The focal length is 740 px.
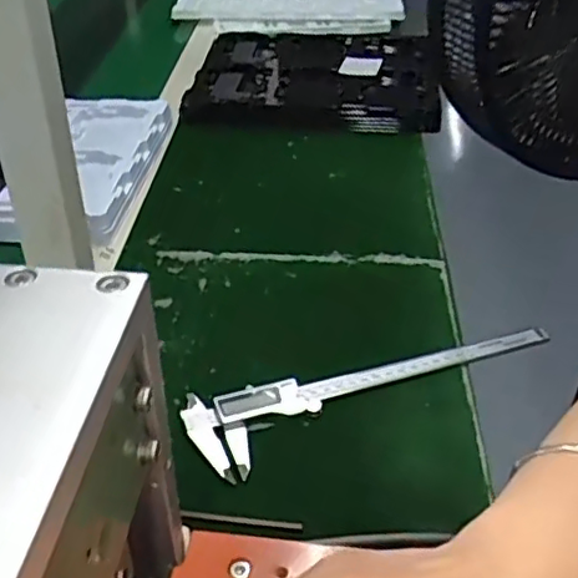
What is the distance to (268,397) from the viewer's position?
0.507 meters

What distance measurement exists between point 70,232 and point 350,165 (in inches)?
14.50

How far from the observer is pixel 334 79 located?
0.947 m

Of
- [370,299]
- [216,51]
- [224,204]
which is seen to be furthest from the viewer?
[216,51]

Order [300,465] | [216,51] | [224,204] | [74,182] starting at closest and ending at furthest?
1. [300,465]
2. [74,182]
3. [224,204]
4. [216,51]

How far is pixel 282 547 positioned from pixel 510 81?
45.9 cm

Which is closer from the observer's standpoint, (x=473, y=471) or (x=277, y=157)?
(x=473, y=471)

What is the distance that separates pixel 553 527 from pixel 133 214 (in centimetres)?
53.3

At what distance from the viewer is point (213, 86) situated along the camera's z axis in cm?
93.9

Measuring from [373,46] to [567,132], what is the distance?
489 mm

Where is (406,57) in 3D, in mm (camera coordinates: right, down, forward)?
(161, -318, 1026)

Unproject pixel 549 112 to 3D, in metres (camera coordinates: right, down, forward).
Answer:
(0.217, -0.147, 0.628)

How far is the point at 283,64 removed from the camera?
100.9cm

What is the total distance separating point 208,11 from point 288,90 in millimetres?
395

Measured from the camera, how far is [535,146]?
2.143 feet

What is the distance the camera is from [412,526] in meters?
0.425

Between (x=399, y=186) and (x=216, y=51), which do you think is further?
(x=216, y=51)

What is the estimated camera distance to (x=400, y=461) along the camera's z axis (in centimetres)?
47.5

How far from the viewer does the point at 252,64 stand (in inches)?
39.64

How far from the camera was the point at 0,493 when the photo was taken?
162 mm

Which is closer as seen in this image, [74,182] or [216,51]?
[74,182]

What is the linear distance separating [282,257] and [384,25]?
66.6cm

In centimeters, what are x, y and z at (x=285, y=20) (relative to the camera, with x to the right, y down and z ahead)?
(-0.6, -44.0, 121.1)
